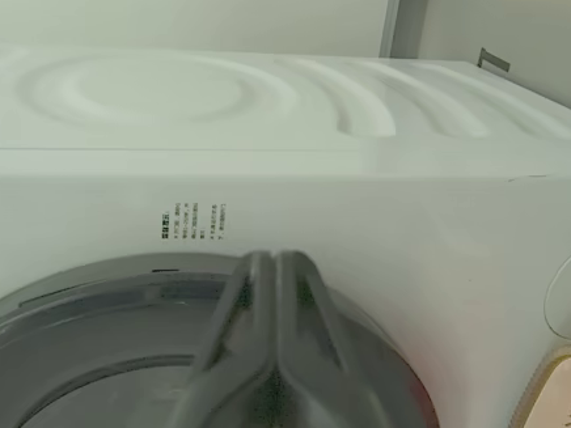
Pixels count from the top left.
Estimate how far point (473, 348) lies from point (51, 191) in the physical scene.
Just about 0.351 meters.
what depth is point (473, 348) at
Estimated at 0.533 meters.
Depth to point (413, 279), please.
Estimated at 0.480 meters.
